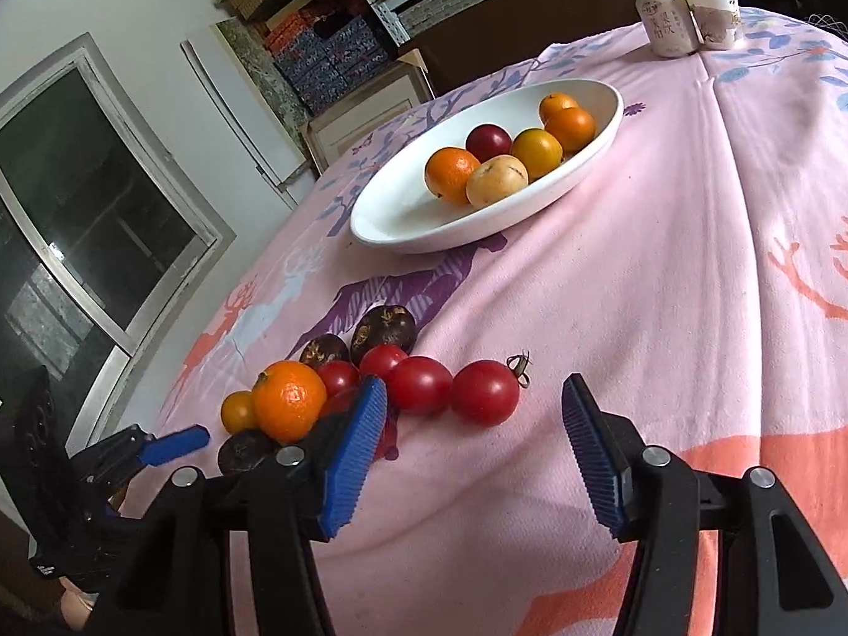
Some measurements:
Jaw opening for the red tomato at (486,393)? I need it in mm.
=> 29 millimeters
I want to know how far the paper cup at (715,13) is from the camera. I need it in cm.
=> 28.2 centimeters
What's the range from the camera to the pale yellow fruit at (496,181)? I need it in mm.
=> 243 millimeters
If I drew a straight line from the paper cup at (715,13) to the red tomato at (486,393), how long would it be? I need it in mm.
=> 457 millimeters
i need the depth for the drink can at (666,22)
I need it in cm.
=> 32.5 centimeters
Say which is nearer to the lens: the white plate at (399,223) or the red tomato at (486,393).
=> the red tomato
